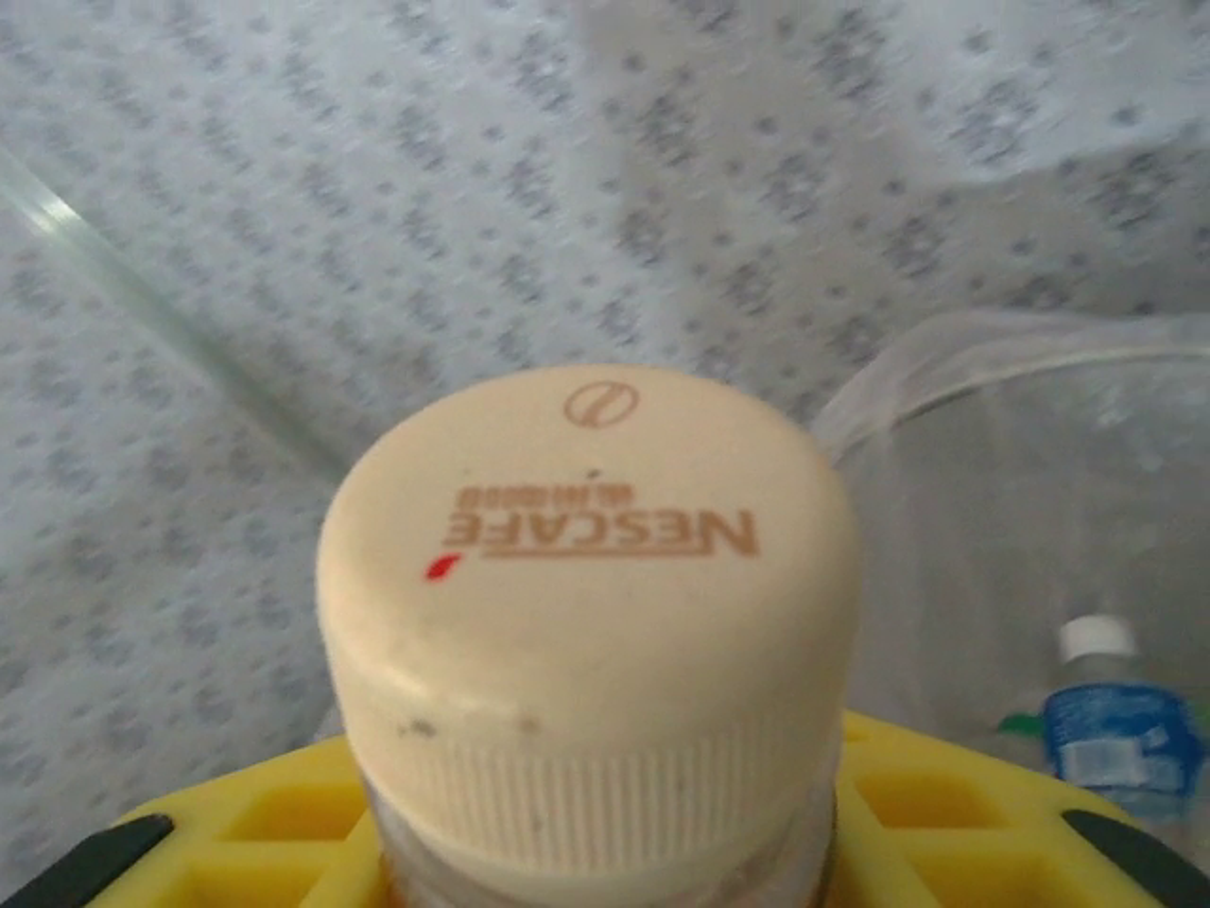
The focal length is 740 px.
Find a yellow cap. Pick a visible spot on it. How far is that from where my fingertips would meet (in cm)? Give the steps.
Where the fingertips would meet: at (615, 734), depth ≈ 9.3 cm
Yellow cap: at (590, 566), depth ≈ 5.4 cm
Forward = object depth − fingertip depth = 5.4 − 9.3 = -3.9 cm
Right of the fingertips ≈ -0.2 cm
Down from the fingertips ≈ -2.7 cm
Total distance = √(forward² + right² + down²) = √((-3.9)² + (-0.2)² + (-2.7)²) = 4.7 cm
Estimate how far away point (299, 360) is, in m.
0.797
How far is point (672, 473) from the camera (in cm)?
6.1
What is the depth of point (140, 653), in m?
0.741
